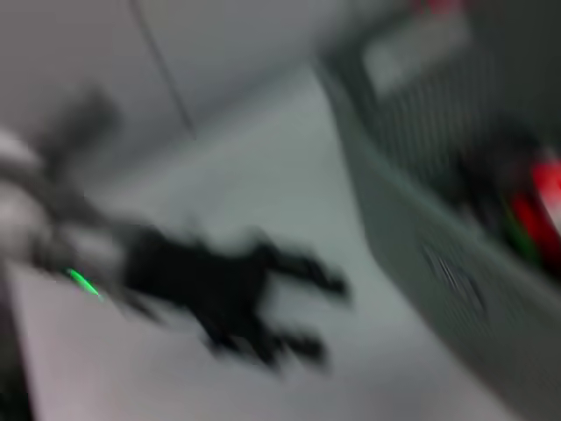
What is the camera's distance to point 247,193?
0.716m

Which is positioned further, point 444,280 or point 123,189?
point 123,189

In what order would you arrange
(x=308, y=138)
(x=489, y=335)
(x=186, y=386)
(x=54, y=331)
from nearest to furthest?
(x=489, y=335) → (x=186, y=386) → (x=54, y=331) → (x=308, y=138)

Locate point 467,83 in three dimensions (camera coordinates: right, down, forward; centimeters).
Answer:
(17.7, -12.6, 52.3)

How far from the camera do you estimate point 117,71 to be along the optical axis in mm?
739

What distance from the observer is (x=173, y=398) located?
0.507 meters

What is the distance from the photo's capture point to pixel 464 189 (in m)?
0.559

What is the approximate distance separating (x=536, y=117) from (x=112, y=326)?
0.509 m

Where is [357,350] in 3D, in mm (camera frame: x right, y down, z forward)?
(65, 128, 492)

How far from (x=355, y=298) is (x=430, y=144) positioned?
0.174 m

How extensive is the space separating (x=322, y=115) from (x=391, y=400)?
481 millimetres

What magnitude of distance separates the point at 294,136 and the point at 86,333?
39.2 centimetres

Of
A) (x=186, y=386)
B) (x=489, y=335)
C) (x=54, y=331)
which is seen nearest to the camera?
(x=489, y=335)

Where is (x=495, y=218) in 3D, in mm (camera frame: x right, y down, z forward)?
(208, 7, 532)

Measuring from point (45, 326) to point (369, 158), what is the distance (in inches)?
17.88

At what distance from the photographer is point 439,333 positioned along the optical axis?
45.1 cm

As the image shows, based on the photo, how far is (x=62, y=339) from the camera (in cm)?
60.6

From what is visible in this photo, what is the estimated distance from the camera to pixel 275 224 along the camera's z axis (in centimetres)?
65.4

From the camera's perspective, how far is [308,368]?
0.492 metres

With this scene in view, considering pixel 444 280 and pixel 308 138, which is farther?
pixel 308 138

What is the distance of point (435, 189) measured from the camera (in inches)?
22.26

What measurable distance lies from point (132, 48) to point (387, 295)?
0.478 metres
